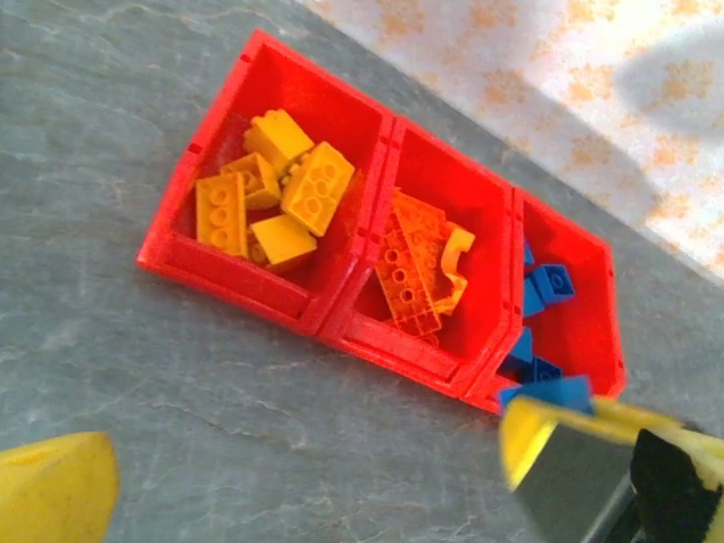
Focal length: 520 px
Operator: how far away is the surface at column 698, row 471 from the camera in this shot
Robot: around 0.075 meters
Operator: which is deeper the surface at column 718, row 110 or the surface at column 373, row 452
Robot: the surface at column 718, row 110
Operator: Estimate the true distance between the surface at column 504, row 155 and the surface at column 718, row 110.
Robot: around 0.234 meters
